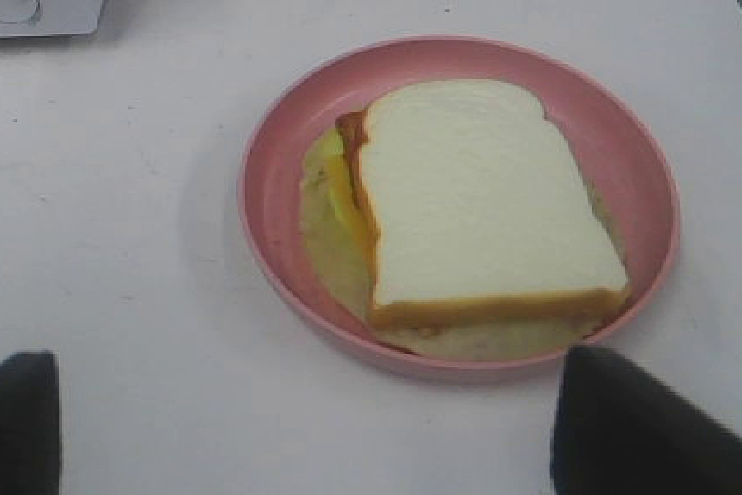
Before grasping the sandwich at pixel <480, 213>, should you move the gripper right?
A) Yes
B) No
Answer: A) Yes
How far do the arm's fingertips sit from the pink plate at pixel <275, 195>?
A) 21 cm
B) 32 cm
Answer: B) 32 cm
Moving forward 14 cm along where it's aimed, does the hand stay short of the sandwich at pixel <480, 213>?
A) No
B) Yes
Answer: B) Yes
